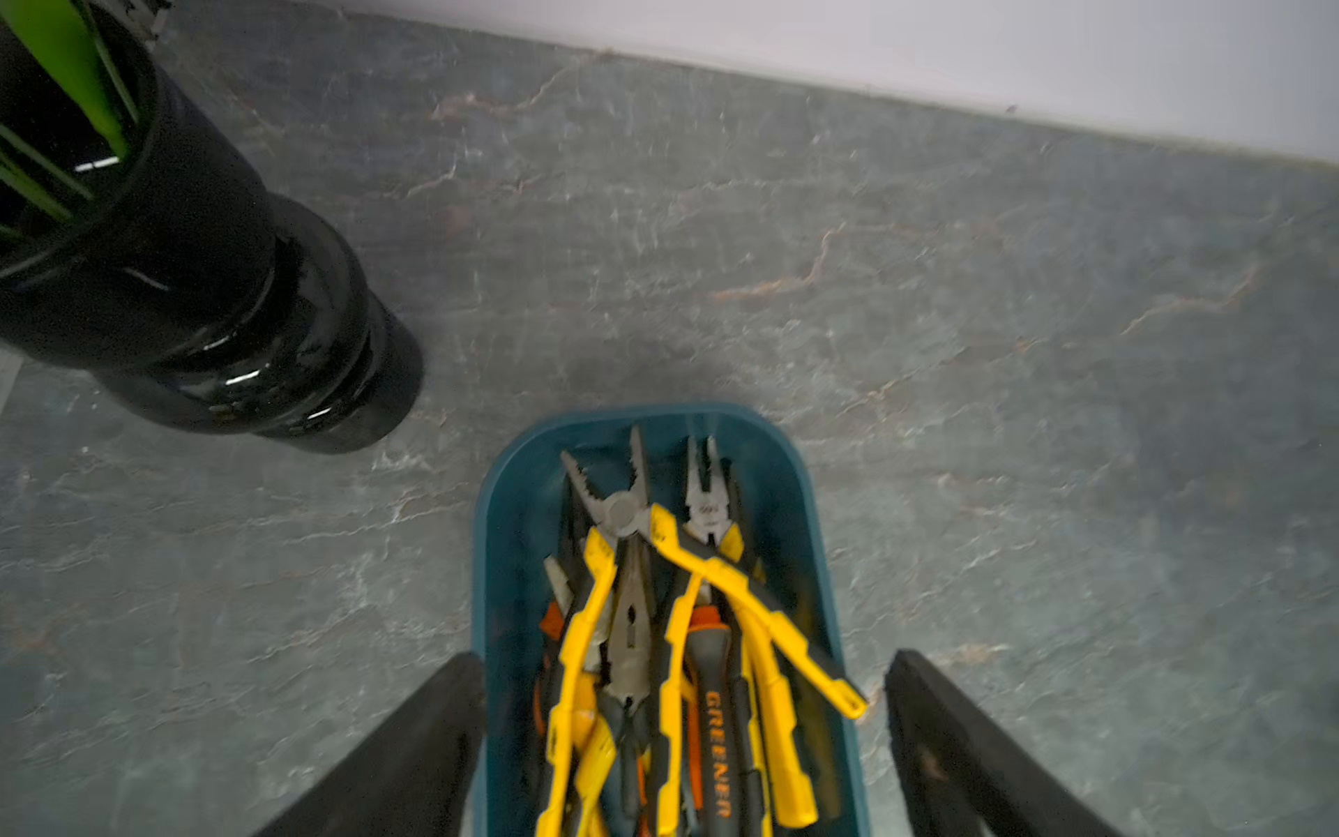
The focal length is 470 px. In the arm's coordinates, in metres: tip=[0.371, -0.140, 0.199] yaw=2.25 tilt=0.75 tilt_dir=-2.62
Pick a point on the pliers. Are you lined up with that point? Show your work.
Pliers: pixel (680, 638)
Where the gripper would land if lowered straight down: (636, 605)
Offset right in the image ~ 0.020 m
Offset up in the image ~ -0.012 m
Image right, in the arm's axes = (cos(yaw), sin(yaw)) = (cos(2.25), sin(2.25)) = (-0.628, 0.778)
Image up, in the arm's axes = (-sin(yaw), cos(yaw)) = (-0.778, -0.628)
Move = offset right * image right + offset up * image up = 0.020 * (-0.628, 0.778) + (-0.012) * (-0.778, -0.628) = (-0.003, 0.023) m
Goal = tip + move = (0.371, -0.140) + (-0.003, 0.023) = (0.368, -0.117) m
Length of the move = sqrt((-0.003)**2 + 0.023**2) = 0.023 m
Lined up (within 0.02 m)? 0.023 >= 0.02, so no
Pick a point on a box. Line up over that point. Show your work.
Box: pixel (497, 552)
Where the gripper would land if lowered straight down: (636, 605)
Offset right in the image ~ -0.067 m
Offset up in the image ~ 0.025 m
Image right, in the arm's axes = (cos(yaw), sin(yaw)) = (cos(2.25), sin(2.25)) = (-0.628, 0.778)
Image up, in the arm's axes = (-sin(yaw), cos(yaw)) = (-0.778, -0.628)
Move = offset right * image right + offset up * image up = -0.067 * (-0.628, 0.778) + 0.025 * (-0.778, -0.628) = (0.023, -0.068) m
Goal = tip + move = (0.371, -0.140) + (0.023, -0.068) = (0.394, -0.208) m
Length of the move = sqrt(0.023**2 + (-0.068)**2) = 0.072 m
Already lined up (within 0.02 m)? 0.072 >= 0.02, so no
